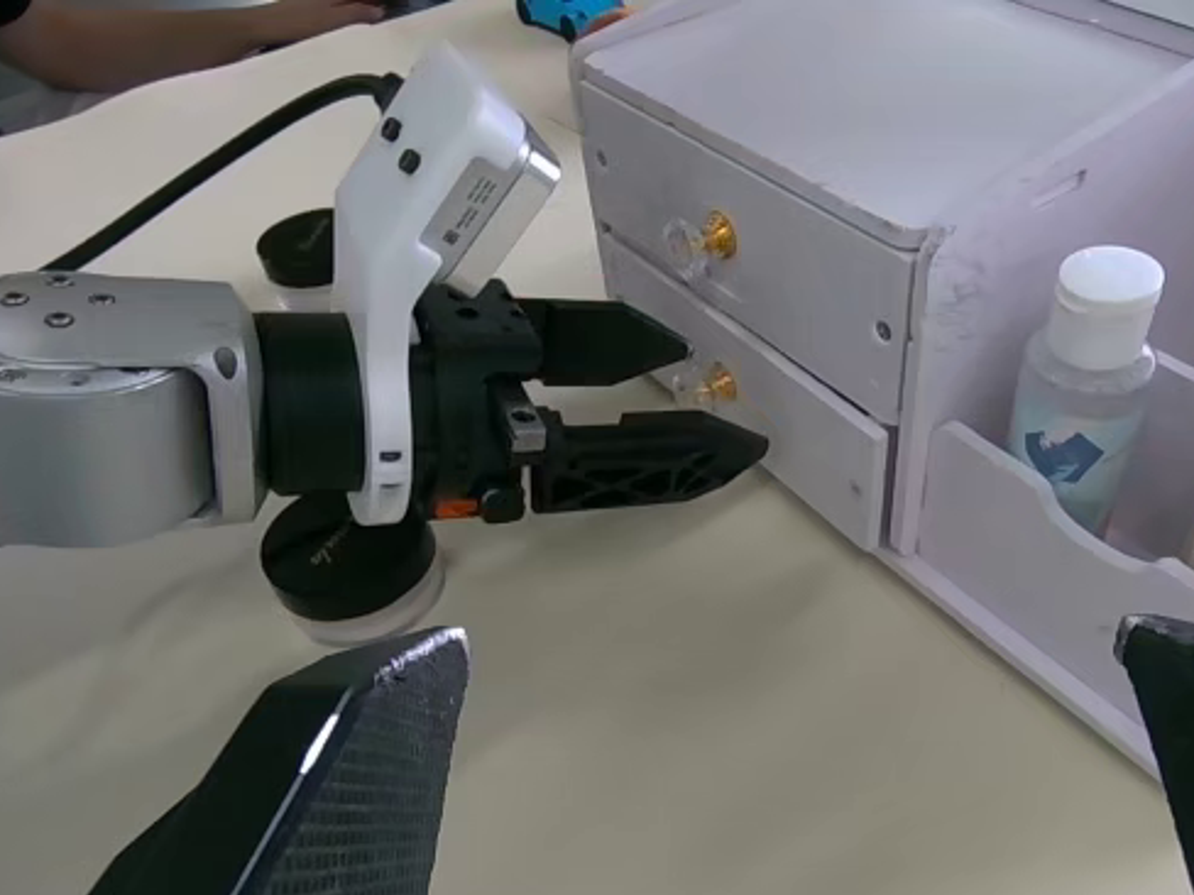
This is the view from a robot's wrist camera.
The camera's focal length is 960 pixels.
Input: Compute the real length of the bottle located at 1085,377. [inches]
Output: 2.4 inches
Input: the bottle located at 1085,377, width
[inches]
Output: 1.2 inches
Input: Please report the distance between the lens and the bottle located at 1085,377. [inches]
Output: 8.7 inches
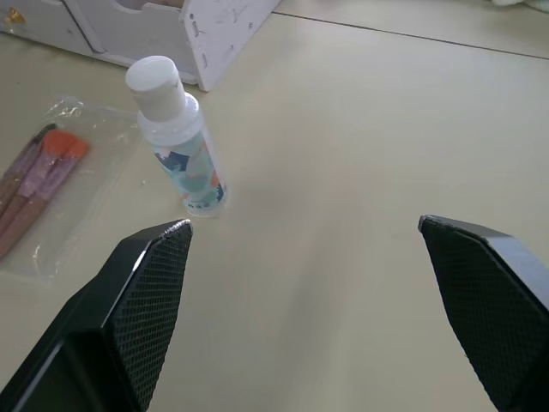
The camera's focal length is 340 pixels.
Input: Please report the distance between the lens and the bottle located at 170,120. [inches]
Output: 6.1 inches
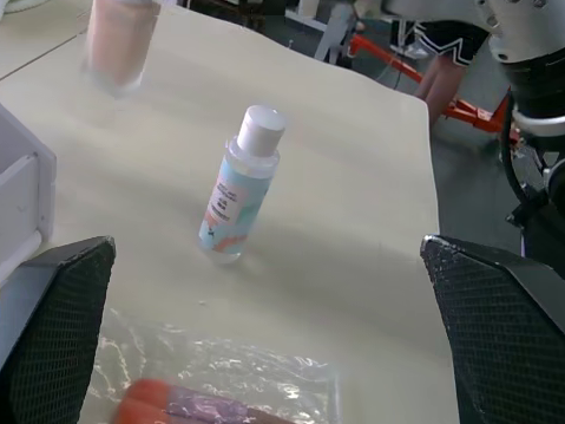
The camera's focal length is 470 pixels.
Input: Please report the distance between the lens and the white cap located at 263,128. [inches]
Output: 9.7 inches
